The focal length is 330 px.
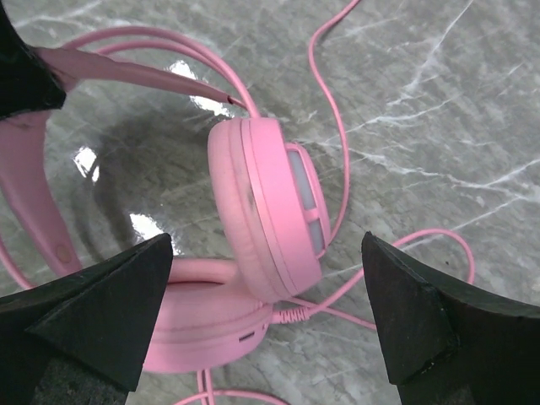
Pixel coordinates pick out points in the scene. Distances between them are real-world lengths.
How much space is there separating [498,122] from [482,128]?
15 mm

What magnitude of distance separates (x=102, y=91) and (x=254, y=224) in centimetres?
20.8

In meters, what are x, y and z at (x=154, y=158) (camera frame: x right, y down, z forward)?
(-0.099, -0.035, 0.270)

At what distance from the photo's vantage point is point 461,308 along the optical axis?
7.0 cm

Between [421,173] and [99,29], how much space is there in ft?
0.970

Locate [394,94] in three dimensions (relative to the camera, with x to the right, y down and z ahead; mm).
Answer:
(99, -88, 276)

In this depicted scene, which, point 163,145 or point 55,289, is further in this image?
point 163,145

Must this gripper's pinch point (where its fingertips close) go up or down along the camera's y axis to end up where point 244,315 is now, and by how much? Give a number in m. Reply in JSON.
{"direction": "down", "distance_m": 0.043}

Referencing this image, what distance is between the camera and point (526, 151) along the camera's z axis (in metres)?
0.274

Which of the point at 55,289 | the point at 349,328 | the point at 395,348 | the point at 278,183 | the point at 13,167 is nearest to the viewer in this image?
the point at 55,289

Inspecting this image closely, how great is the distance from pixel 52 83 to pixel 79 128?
76 millimetres

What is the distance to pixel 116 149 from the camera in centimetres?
27.1

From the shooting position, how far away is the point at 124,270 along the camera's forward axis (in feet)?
0.343

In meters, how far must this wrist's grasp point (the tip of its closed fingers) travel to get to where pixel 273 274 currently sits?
0.022

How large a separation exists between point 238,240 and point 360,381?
0.593 ft

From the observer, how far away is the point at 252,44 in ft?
0.912

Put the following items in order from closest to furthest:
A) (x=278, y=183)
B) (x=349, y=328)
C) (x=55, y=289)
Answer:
(x=55, y=289)
(x=278, y=183)
(x=349, y=328)

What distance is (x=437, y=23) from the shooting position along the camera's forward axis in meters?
0.281

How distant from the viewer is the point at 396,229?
268 millimetres

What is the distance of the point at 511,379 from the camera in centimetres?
5.8

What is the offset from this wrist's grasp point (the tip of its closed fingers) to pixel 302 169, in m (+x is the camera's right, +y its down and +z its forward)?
(0.019, -0.034, 0.019)

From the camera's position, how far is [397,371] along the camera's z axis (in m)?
0.106

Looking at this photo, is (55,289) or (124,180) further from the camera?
(124,180)

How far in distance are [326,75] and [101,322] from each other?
248 mm

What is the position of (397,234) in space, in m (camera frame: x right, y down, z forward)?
(0.098, 0.027, 0.268)

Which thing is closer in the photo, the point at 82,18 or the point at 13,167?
the point at 13,167

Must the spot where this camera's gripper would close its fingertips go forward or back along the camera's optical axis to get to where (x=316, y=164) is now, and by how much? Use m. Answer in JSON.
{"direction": "forward", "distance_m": 0.122}
